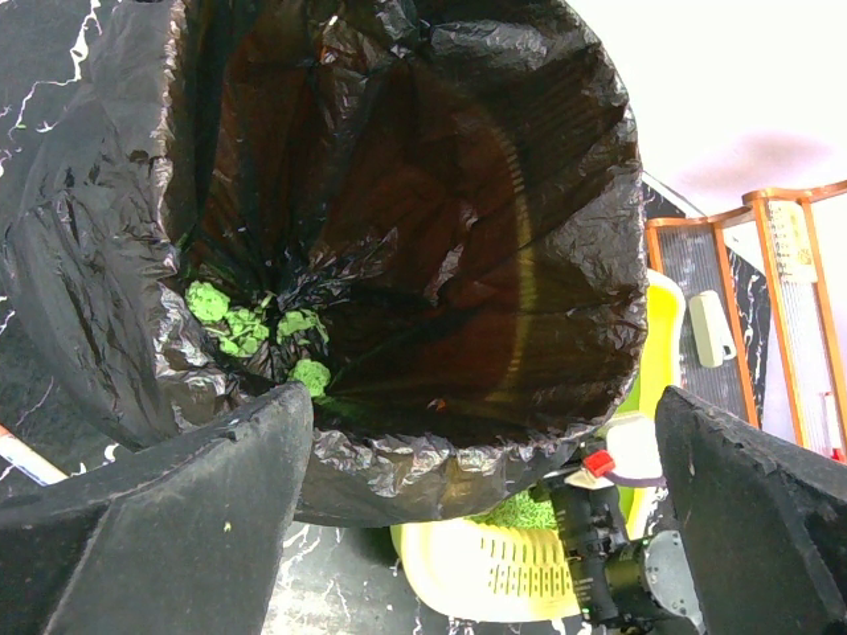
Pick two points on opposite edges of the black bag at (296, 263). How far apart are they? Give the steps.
True span ≈ 28.4 cm
Edge pixels: (4, 263), (642, 263)
Span in pixels = 642 - 4 = 638 px
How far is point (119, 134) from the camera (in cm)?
19.1
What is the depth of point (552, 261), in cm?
36.0
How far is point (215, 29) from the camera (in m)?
0.253
